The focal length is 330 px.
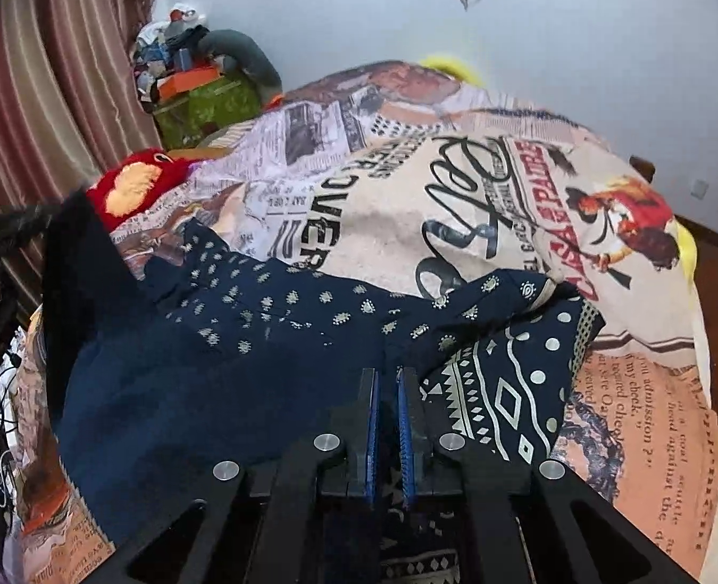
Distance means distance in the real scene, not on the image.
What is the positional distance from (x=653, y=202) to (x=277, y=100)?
2.526ft

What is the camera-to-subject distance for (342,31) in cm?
113.7

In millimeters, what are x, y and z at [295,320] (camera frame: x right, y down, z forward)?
(-46, 20, 231)

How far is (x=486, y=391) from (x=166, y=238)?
45.0cm

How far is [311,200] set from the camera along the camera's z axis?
1.113 feet

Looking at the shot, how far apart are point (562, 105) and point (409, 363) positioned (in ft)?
4.57

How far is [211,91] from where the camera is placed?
1.25 meters

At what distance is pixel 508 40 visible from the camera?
896mm

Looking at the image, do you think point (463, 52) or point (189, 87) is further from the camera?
point (189, 87)

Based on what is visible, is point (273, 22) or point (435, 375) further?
point (273, 22)

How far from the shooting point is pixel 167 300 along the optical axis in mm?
326

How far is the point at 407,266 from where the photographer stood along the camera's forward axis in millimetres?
286

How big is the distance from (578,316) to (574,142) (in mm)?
374

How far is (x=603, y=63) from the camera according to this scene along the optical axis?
29.61 inches

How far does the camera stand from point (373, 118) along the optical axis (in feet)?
1.71

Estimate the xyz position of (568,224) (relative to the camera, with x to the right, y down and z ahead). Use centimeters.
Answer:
(21.6, -7.0, 28.3)

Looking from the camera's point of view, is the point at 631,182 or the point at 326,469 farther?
the point at 631,182
